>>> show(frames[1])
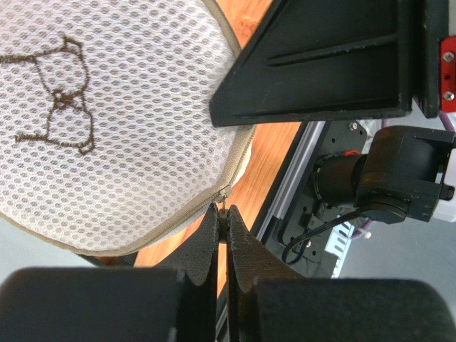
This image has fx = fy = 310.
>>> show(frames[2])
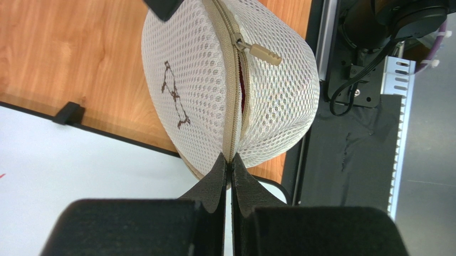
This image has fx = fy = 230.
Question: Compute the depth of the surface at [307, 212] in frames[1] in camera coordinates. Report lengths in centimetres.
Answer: 38.0 cm.

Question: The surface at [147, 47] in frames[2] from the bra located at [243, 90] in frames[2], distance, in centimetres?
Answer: roughly 12.5 cm

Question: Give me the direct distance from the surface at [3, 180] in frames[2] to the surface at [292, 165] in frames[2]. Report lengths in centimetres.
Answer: approx 30.0 cm

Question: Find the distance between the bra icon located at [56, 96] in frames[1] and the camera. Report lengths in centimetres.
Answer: Depth: 14.8 cm.

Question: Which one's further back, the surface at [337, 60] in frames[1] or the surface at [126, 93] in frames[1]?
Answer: The surface at [126, 93] in frames[1], I'd say.

